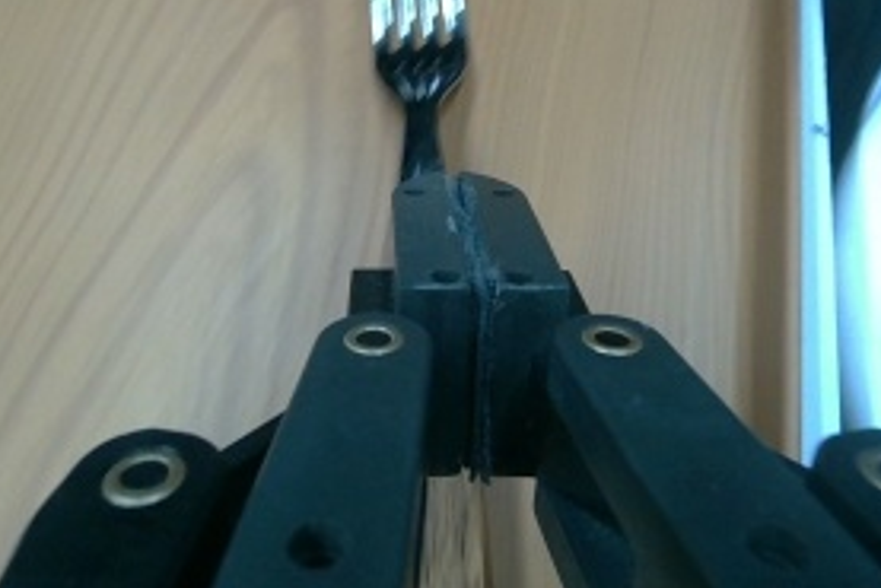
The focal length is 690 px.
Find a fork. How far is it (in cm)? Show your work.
Pixel: (418, 30)
Opposite edges: (373, 39), (464, 30)
Size in pixels = sqrt((464 - 373)^2 + (39 - 30)^2) = 91 px
Real size ≈ 2.4 cm
Depth = focal length * real size / size in pixels = 690 * 2.4 / 91 = 18.2 cm
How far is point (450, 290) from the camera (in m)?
0.08
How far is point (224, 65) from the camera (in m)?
0.19
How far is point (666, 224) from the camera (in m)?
0.15
